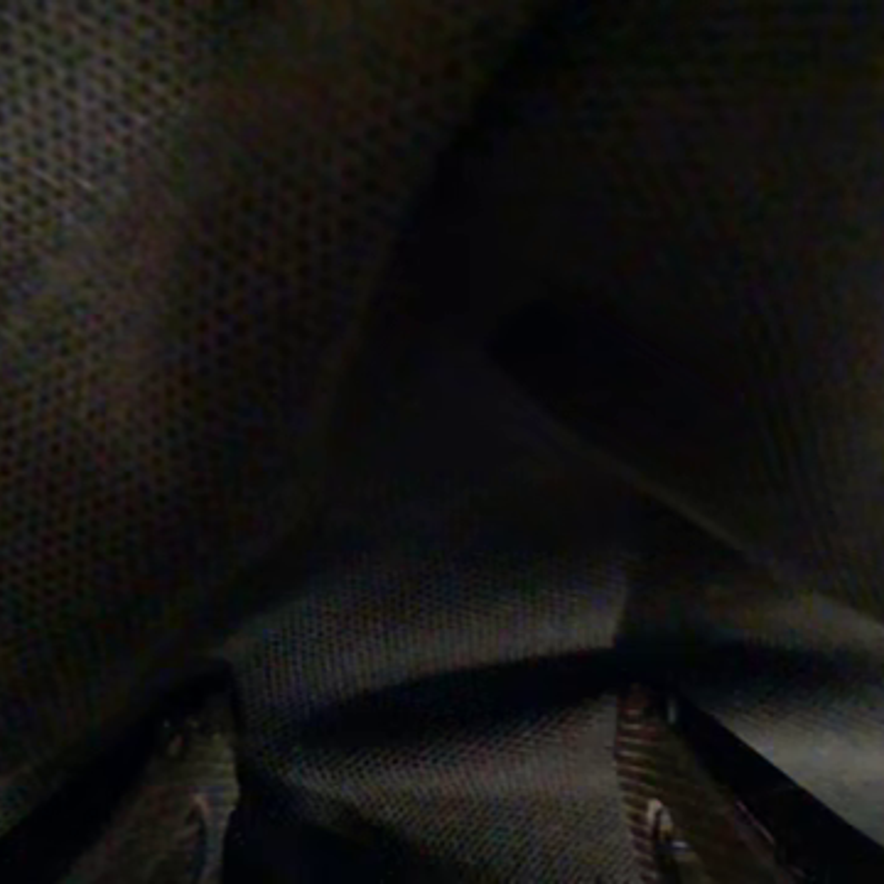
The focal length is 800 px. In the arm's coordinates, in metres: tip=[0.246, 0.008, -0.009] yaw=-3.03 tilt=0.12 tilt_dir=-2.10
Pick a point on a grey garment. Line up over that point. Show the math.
Grey garment: pixel (84, 256)
Where the gripper would land: (415, 691)
Offset right in the image ~ -0.032 m
Offset up in the image ~ 0.055 m
Image right, in the arm's axes = (cos(yaw), sin(yaw)) = (cos(-3.03), sin(-3.03)) = (-0.994, -0.111)
Image up, in the arm's axes = (-sin(yaw), cos(yaw)) = (0.111, -0.994)
Move = offset right * image right + offset up * image up = -0.032 * (-0.994, -0.111) + 0.055 * (0.111, -0.994) = (0.038, -0.051) m
Goal = tip + move = (0.246, 0.008) + (0.038, -0.051) = (0.284, -0.043) m
Distance to move = sqrt(0.038**2 + (-0.051)**2) = 0.064 m
Lined up before the move (within 0.02 m)? 0.064 >= 0.02, so no
